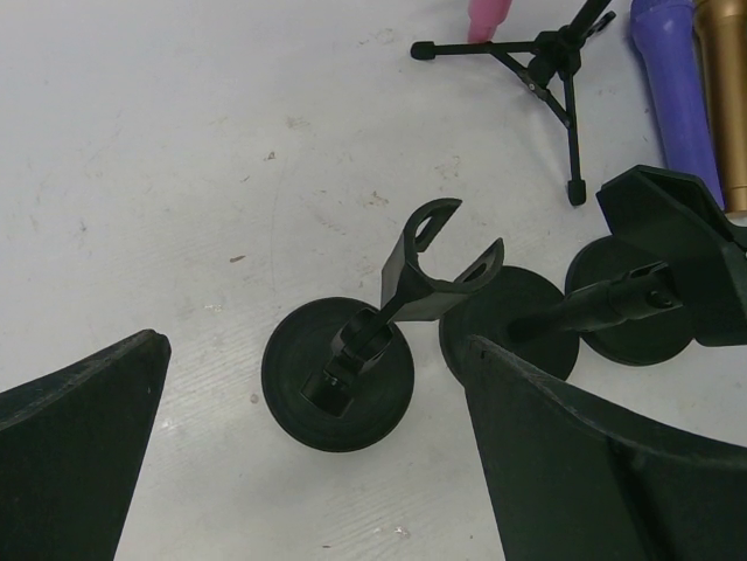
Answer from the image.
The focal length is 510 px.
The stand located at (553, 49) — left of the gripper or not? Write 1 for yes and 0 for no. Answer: 0
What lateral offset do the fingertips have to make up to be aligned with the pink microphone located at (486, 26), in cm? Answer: Right 13.0 cm
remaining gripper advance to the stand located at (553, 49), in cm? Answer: 31.4 cm
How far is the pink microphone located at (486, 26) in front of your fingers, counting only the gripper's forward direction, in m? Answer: 0.347 m
